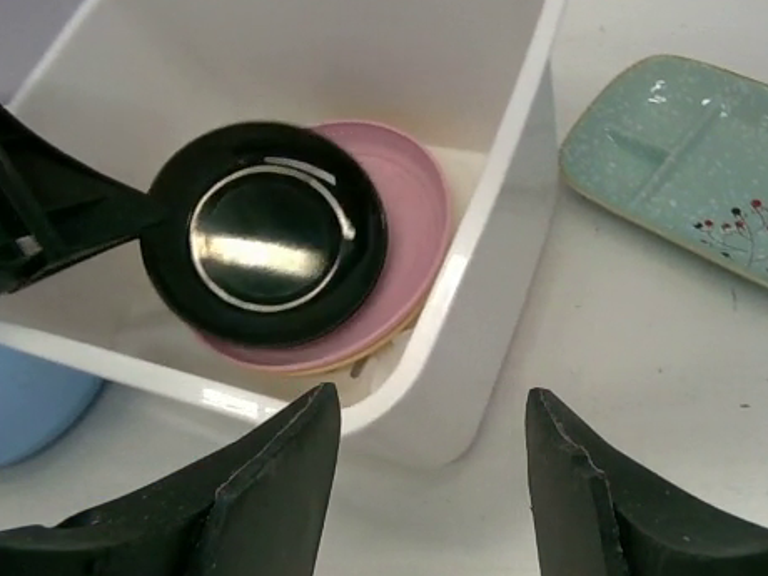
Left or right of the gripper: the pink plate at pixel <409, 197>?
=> That's left.
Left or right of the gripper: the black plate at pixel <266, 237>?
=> That's left.
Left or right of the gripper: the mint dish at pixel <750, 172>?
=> That's right.
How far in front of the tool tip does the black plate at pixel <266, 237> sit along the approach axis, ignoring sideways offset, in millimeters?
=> Approx. 221 mm.
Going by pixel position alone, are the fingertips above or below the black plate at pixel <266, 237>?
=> The fingertips appear below the black plate at pixel <266, 237> in the picture.
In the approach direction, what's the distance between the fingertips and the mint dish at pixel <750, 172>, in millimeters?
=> About 272 mm, forward only.
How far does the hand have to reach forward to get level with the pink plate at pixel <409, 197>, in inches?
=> Looks like 10.5 in.
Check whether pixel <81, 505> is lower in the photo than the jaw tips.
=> Yes.
